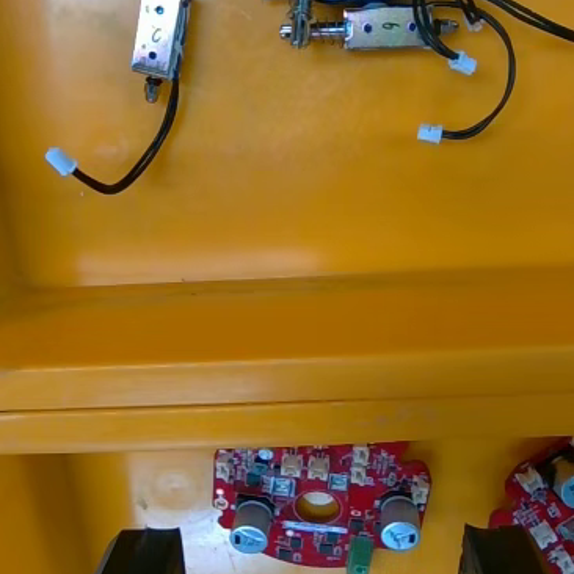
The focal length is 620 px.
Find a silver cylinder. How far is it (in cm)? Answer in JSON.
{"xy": [400, 524], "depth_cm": 24.4}
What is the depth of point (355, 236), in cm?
24.1
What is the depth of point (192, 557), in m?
0.284
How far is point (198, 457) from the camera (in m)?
0.268
